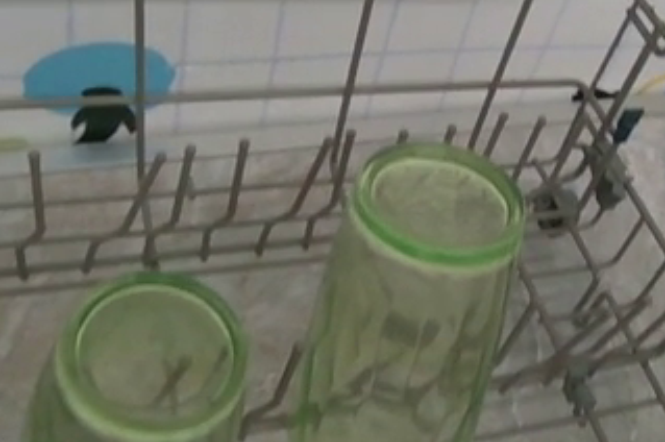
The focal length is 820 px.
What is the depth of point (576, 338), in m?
0.382
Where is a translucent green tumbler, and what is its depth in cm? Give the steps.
Location: (409, 317)
Opposite edges: (317, 302), (494, 349)
Span in pixels = sqrt((494 - 317)^2 + (349 - 302)^2) = 183 px
Real span ≈ 6.7 cm
Distance = focal length * real span / span in pixels = 820 * 6.7 / 183 = 30.0 cm
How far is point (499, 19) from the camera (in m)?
0.585
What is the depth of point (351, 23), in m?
0.543
